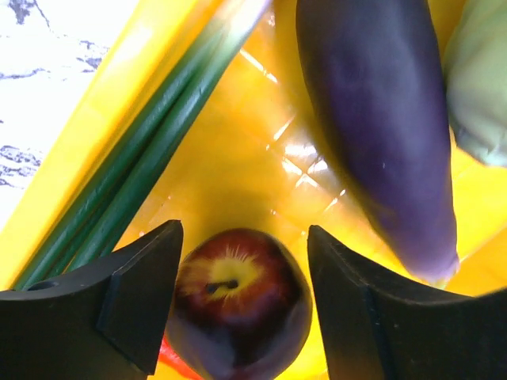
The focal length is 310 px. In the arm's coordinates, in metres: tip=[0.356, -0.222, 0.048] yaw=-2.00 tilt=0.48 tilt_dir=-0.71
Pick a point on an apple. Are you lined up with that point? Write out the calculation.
Apple: at (240, 318)
Spot straight below the gripper: (242, 232)
Gap right in the image ≈ -0.005 m
Gap up in the image ≈ -0.010 m
Image right, in the arm's axes = (cos(yaw), sin(yaw)) = (cos(-2.00), sin(-2.00)) = (-0.416, -0.909)
Image up, in the arm's axes = (-sin(yaw), cos(yaw)) = (0.909, -0.416)
Move = gap right × image right + gap up × image up = -0.005 × (-0.416, -0.909) + (-0.010) × (0.909, -0.416) = (-0.007, 0.009) m
New position = tip + move = (0.356, -0.222) + (-0.007, 0.009) = (0.349, -0.213) m
Length of the move = √((-0.007)² + 0.009²) = 0.011 m
Lined up (within 0.02 m)? 0.011 < 0.02, so yes
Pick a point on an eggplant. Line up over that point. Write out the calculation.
Eggplant: at (370, 55)
Spot straight below the gripper: (242, 232)
Gap right in the image ≈ 0.045 m
Gap up in the image ≈ 0.078 m
Image right, in the arm's axes = (cos(yaw), sin(yaw)) = (cos(-2.00), sin(-2.00)) = (-0.416, -0.909)
Image up, in the arm's axes = (-sin(yaw), cos(yaw)) = (0.909, -0.416)
Move = gap right × image right + gap up × image up = 0.045 × (-0.416, -0.909) + 0.078 × (0.909, -0.416) = (0.052, -0.073) m
New position = tip + move = (0.356, -0.222) + (0.052, -0.073) = (0.408, -0.295) m
Length of the move = √(0.052² + (-0.073)²) = 0.090 m
Already lined up (within 0.02 m)? 0.090 ≥ 0.02, so no
